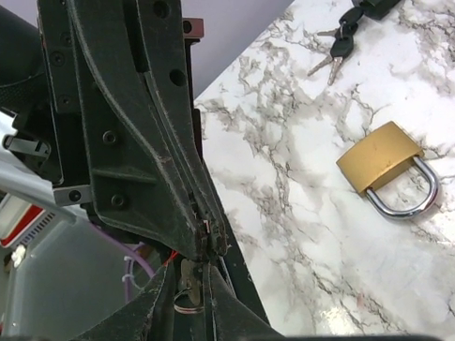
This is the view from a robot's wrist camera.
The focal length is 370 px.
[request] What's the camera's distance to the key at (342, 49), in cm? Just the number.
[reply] 45.5
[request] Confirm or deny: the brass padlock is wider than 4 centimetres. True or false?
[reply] True
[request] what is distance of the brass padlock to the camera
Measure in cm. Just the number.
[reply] 35.0
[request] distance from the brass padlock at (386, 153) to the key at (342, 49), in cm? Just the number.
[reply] 18.3
